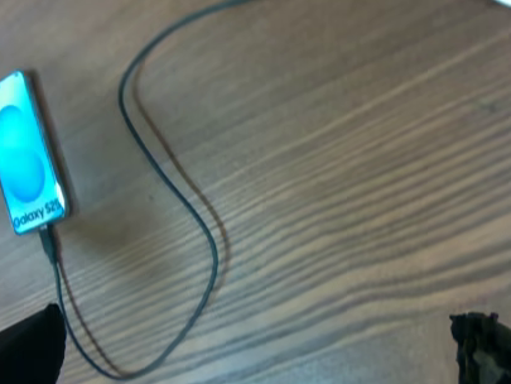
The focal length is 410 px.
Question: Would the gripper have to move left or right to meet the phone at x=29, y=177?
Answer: I'd say left.

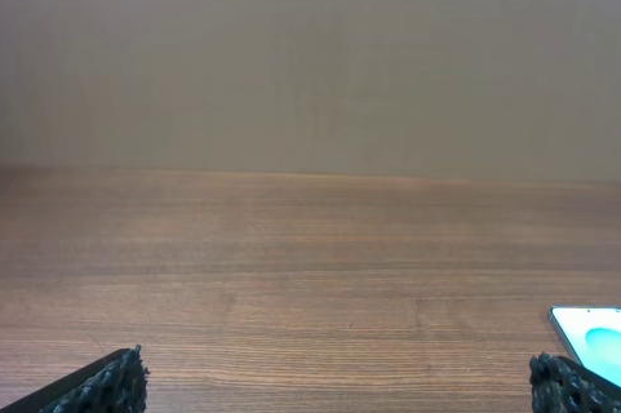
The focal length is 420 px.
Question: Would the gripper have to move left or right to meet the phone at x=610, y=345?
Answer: I'd say right.

